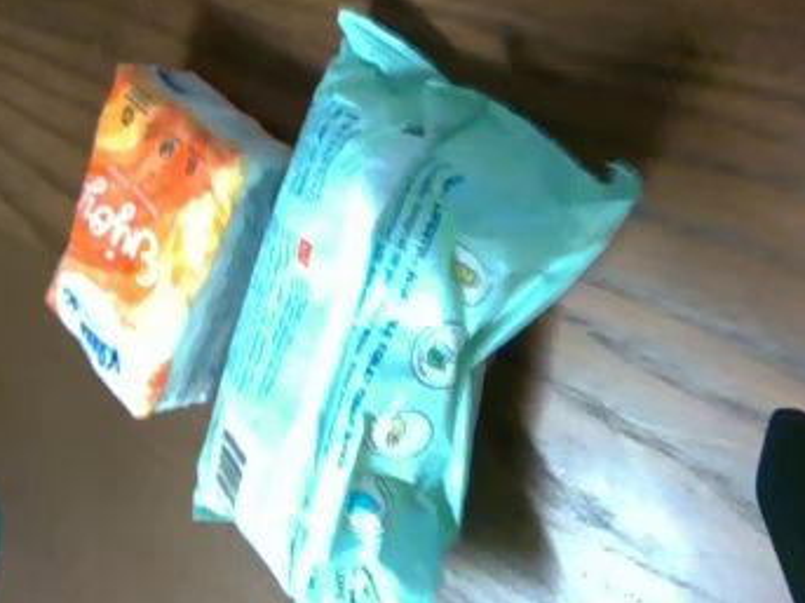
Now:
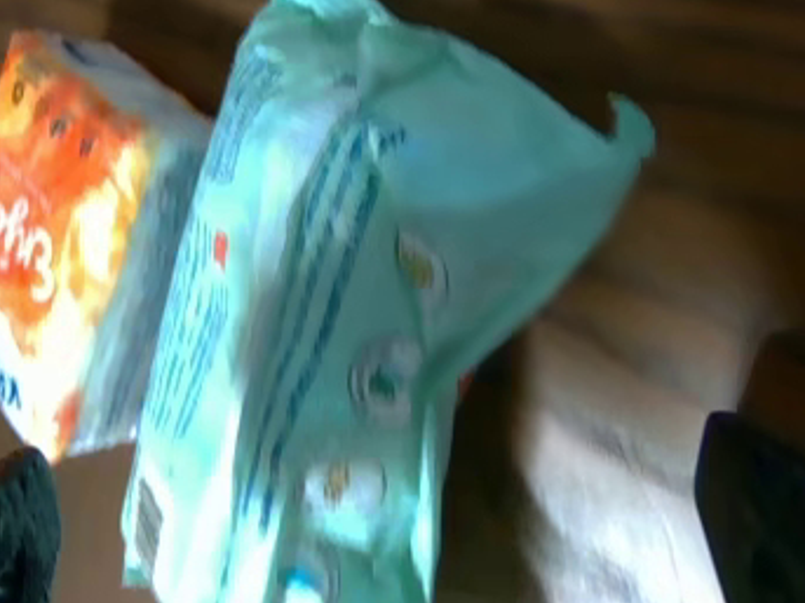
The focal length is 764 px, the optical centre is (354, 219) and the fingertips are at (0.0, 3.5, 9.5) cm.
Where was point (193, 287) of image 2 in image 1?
[276, 280]
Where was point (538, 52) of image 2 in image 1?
[555, 113]
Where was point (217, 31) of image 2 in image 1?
[285, 69]
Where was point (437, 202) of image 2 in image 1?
[483, 226]
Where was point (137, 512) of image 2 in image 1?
[219, 456]
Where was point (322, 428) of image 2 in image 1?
[392, 388]
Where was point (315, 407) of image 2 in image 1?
[387, 372]
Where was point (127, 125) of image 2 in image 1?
[226, 150]
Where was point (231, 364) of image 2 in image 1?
[311, 340]
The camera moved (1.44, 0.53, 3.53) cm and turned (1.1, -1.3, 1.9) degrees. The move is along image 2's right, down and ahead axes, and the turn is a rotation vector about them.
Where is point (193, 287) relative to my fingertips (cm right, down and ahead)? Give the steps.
Match in image 1: (276, 280)
Lens distortion: small
Corrected for the turn = (276, 280) rotated by (-1.1, 1.3, -1.9) degrees = (296, 297)
Disparity in x = 296 - 193 = 103 px
Pixels from centre = 296 - 354 = -58 px
Depth = (focal length × move right - pixels from centre × move ahead) / disparity = (764 × 1.44 - (-58) × 3.53) / 103 = (1100.16 - (-204.74)) / 103 = 1304.9 / 103 = 12.7 cm
Right of the camera = (x - centre x) × depth / focal length = (193 - 354) × 12.7 / 764 = -2.7 cm
Down from the camera = (y - centre y) × depth / focal length = (287 - 219) × 12.7 / 764 = 1.1 cm
Offset = (right, down, depth) - fingertips = (-2.7, 1.1, 12.7) - (0.0, 3.5, 9.5) = (-2.7, -2.4, 3.2) cm
Would the fingertips close on that exact spot? no
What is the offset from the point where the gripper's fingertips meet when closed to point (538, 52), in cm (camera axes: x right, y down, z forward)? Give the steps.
Match in image 1: (555, 113)
Lens distortion: small
Corrected for the turn = (555, 113) rotated by (-1.1, 1.3, -1.9) degrees = (570, 120)
Disparity in y = 120 - 52 = 68 px
Pixels from centre = 120 - 219 = -99 px
Depth = (focal length × move down - pixels from centre × move ahead) / disparity = (764 × 0.53 - (-99) × 3.53) / 68 = (404.92 - (-349.47)) / 68 = 754.39 / 68 = 11.1 cm
Right of the camera = (x - centre x) × depth / focal length = (538 - 354) × 11.1 / 764 = 2.7 cm
Down from the camera = (y - centre y) × depth / focal length = (52 - 219) × 11.1 / 764 = -2.4 cm
Offset = (right, down, depth) - fingertips = (2.7, -2.4, 11.1) - (0.0, 3.5, 9.5) = (2.7, -5.9, 1.6) cm
Would the fingertips close on that exact spot? no
